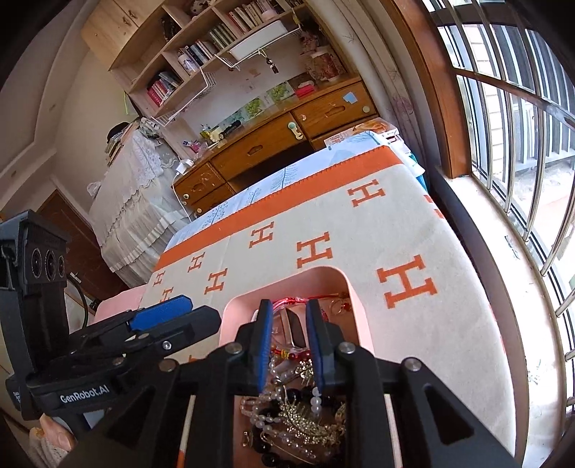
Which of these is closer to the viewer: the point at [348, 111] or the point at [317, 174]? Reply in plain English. Checking the point at [348, 111] against the point at [317, 174], the one with less depth is the point at [317, 174].
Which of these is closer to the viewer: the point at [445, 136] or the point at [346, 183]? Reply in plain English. Checking the point at [445, 136] against the point at [346, 183], the one with less depth is the point at [346, 183].
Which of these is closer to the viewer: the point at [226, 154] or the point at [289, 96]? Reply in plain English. Checking the point at [226, 154] against the point at [289, 96], the one with less depth is the point at [226, 154].
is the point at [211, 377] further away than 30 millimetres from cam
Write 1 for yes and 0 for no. 1
